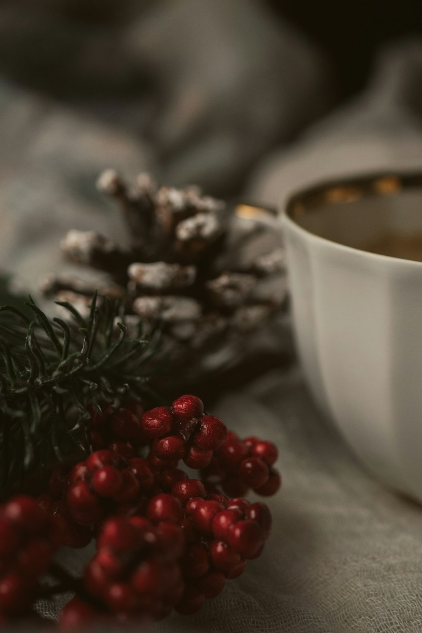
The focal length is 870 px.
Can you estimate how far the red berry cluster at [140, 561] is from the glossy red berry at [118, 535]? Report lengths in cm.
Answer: 0.8 centimetres.
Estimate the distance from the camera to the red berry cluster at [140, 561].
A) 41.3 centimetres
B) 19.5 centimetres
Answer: B
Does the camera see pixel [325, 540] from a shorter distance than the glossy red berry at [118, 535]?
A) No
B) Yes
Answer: A
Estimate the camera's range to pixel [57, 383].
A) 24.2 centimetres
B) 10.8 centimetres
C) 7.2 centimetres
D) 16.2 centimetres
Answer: A
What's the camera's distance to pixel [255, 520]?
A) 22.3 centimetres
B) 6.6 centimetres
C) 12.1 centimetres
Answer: A
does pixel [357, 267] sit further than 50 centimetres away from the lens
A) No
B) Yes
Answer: A
